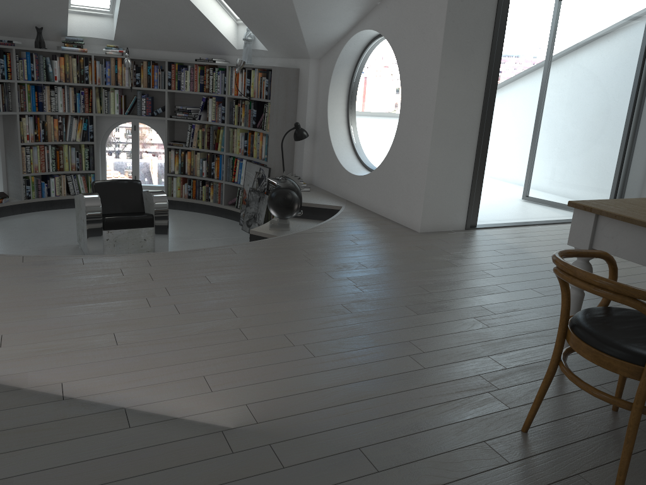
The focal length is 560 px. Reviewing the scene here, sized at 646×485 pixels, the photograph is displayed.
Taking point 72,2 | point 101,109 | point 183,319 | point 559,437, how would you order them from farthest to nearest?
point 72,2, point 101,109, point 183,319, point 559,437

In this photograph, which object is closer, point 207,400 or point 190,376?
point 207,400

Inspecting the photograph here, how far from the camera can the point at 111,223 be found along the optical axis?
565 centimetres

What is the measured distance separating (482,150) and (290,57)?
2.93 meters

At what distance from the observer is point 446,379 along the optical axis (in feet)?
8.17

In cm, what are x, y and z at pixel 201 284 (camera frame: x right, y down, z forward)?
(-73, 35, 338)

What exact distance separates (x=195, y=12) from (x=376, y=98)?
84.8 feet

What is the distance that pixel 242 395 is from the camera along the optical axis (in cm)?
224

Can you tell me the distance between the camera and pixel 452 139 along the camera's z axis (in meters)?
4.88

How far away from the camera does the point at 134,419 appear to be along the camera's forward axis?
2.04m

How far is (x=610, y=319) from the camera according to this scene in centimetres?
201

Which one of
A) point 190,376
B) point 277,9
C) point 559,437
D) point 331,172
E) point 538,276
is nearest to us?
point 559,437

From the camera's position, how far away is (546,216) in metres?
6.05

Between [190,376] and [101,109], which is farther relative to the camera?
[101,109]

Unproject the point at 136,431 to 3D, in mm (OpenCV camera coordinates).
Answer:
(-658, 724, 1974)

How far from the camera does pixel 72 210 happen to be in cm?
751

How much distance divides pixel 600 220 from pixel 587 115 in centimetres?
2551

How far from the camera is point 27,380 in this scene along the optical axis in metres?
2.23

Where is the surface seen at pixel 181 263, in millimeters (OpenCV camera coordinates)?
(-940, 252, 3711)

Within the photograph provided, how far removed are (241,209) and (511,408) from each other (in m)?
5.48

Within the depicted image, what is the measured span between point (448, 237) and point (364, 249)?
37.1 inches

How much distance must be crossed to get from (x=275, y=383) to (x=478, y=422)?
2.73ft

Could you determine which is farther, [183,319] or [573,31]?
[573,31]
